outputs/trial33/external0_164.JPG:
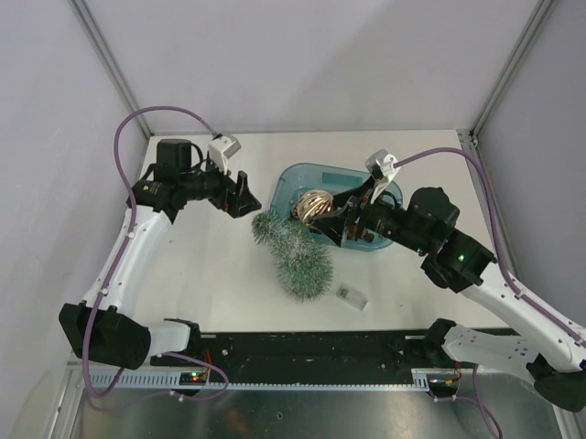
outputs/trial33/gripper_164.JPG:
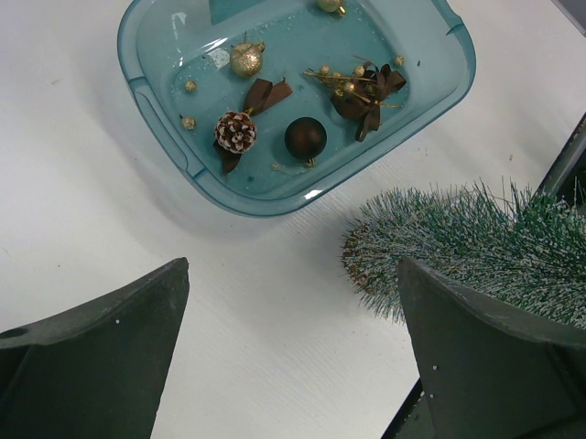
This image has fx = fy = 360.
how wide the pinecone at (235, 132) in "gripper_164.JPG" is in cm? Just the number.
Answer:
4.5
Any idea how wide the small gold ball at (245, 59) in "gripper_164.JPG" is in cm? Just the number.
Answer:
3.6
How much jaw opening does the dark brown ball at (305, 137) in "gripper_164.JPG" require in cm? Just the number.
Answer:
4.6
